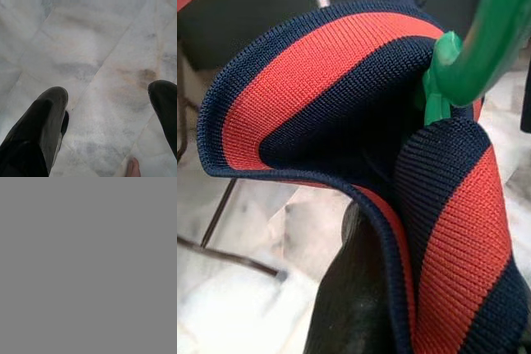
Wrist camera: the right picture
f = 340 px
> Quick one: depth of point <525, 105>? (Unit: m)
Depth: 0.844 metres.
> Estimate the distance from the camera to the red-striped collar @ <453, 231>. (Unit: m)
Close to 0.052 metres.
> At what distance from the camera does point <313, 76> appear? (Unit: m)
It's about 0.068 metres away.
